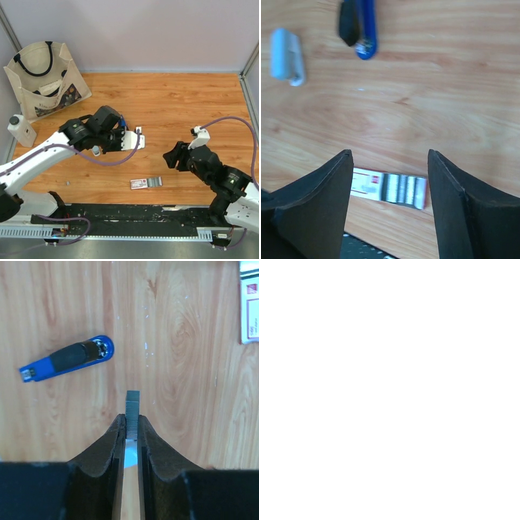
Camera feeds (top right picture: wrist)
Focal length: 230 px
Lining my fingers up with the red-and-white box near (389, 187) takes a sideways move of 0.006m right.
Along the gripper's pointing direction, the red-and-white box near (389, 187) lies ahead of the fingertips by 0.053m.
